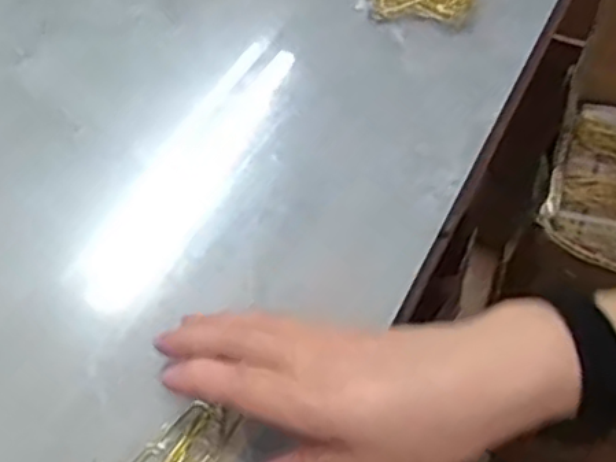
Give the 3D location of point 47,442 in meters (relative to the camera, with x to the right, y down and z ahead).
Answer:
(-0.127, 0.101, 0.401)

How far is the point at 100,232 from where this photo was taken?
477 millimetres

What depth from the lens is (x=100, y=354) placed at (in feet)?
1.414

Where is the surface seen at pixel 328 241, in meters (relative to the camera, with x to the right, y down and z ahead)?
(0.012, 0.006, 0.479)

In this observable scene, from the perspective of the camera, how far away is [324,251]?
0.475 metres

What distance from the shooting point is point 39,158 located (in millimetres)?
502

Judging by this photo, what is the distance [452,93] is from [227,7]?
0.170m

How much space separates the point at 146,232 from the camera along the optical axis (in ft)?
1.563

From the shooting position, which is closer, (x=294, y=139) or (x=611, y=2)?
(x=294, y=139)

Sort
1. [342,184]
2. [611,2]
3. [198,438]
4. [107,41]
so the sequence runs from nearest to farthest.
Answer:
[198,438] < [342,184] < [107,41] < [611,2]

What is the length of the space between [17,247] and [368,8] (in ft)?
0.934

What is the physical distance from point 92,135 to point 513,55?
0.291 metres

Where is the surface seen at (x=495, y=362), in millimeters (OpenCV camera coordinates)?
(80, 55, 357)

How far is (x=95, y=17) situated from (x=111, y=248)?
0.196 meters

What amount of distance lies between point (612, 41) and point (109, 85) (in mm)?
510

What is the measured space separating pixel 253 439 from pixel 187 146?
18.7cm

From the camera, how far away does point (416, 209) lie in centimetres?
48.6

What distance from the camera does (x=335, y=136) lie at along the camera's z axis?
503 mm

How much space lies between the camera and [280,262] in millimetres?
469

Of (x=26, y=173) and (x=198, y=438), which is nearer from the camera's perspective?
(x=198, y=438)

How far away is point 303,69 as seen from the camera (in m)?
0.519

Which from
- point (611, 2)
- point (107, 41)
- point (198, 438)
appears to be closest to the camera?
point (198, 438)
